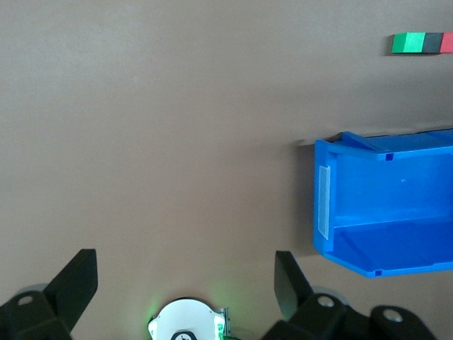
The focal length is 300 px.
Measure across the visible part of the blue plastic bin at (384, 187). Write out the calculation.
True size ≈ 26.3 cm
Edge pixels: (383, 136), (383, 275)
Apparent size = 275 − 136 = 139 px
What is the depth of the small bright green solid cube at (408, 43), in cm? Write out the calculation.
True size ≈ 3.6 cm
Edge pixels: (408, 32), (408, 52)
Apparent size = 52 − 32 = 20 px
Distance from the camera = focal length × true size / apparent size = 300 × 3.6 / 20 = 54.0 cm
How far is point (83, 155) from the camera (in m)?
0.63
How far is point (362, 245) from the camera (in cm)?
63.3
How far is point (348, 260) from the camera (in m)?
0.59
